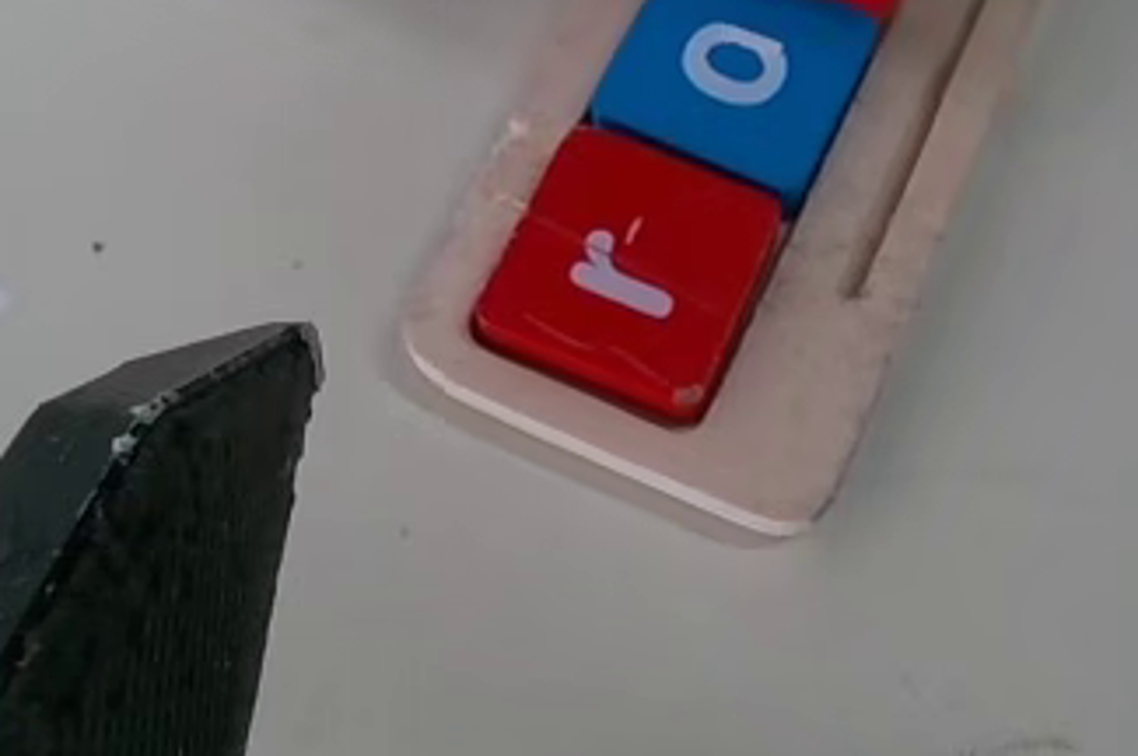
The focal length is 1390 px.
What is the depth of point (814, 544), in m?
0.173
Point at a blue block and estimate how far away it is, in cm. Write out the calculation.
Pixel: (733, 68)
Edge pixels: (634, 24), (841, 117)
Span in the image = sqrt((841 - 634)^2 + (117 - 24)^2) = 227 px
Real span: about 3.2 cm
Distance from the camera = focal length * real span / span in the image = 1390 * 3.2 / 227 = 19.6 cm
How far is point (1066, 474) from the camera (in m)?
0.178
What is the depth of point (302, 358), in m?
0.101
